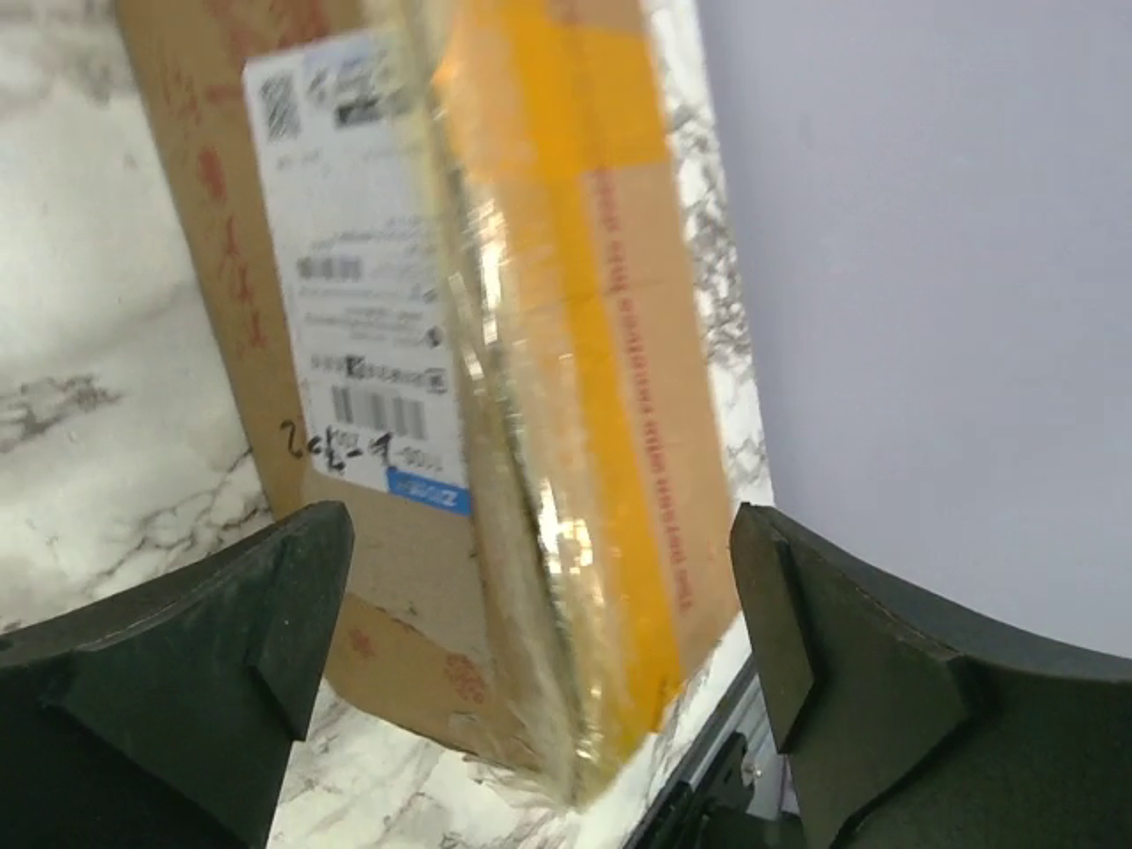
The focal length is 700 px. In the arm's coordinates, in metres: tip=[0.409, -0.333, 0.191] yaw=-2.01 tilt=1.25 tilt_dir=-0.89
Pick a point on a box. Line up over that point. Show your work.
Box: at (427, 193)
Where the gripper would land: (178, 526)
Gap right in the image ≈ -0.005 m (measured in the arm's xy plane; from this camera angle, the point appears right of the landing spot)
Gap up in the image ≈ 0.084 m
Image right, in the arm's axes = (cos(yaw), sin(yaw)) = (cos(-2.01), sin(-2.01)) = (-0.425, -0.905)
Image up, in the arm's axes = (-sin(yaw), cos(yaw)) = (0.905, -0.425)
Move = gap right * image right + gap up * image up = -0.005 * (-0.425, -0.905) + 0.084 * (0.905, -0.425) = (0.078, -0.031) m
New position = tip + move = (0.409, -0.333) + (0.078, -0.031) = (0.487, -0.364) m
Distance to move = sqrt(0.078^2 + (-0.031)^2) = 0.084 m
Lined up before the move (within 0.02 m)? 0.084 >= 0.02, so no
